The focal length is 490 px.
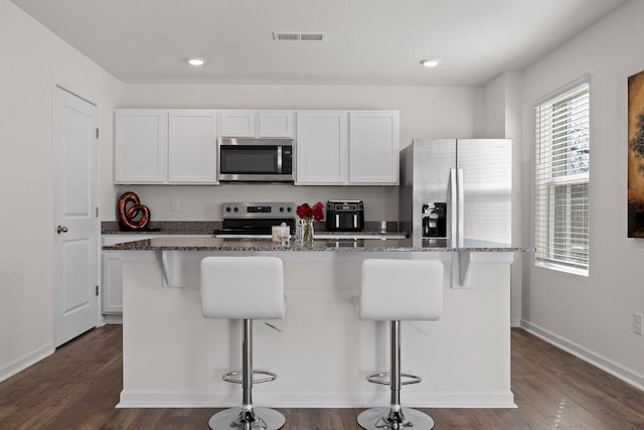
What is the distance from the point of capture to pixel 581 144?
149 inches

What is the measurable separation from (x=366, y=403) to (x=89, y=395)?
162 centimetres

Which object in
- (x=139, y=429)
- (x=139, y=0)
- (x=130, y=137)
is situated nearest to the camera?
(x=139, y=429)

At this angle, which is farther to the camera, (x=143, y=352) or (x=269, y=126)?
(x=269, y=126)

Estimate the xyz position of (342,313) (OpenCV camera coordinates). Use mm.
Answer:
(114, 547, 2713)

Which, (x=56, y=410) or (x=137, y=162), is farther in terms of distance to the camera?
(x=137, y=162)

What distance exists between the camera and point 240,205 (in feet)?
17.1

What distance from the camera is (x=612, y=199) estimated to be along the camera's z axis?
3.32m

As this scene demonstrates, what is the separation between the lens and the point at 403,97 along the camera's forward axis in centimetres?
531

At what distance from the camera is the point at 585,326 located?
3.64m

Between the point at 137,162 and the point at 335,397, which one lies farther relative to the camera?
the point at 137,162

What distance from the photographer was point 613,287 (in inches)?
130

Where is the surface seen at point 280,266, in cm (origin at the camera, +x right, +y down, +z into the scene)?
(-19, 24, 227)

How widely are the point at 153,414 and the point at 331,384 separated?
0.96m

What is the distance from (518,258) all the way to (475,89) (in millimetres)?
1920

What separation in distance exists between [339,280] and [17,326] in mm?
2262

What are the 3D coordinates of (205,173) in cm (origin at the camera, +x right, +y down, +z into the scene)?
(-118, -42, 497)

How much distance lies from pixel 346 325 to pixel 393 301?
523 mm

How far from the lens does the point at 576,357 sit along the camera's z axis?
12.0 ft

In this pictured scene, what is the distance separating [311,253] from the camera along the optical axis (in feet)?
8.86

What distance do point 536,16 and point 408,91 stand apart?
6.54 ft

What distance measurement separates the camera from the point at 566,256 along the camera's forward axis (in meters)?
3.99

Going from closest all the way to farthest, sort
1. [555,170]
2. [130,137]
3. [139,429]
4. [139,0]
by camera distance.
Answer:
[139,429] < [139,0] < [555,170] < [130,137]
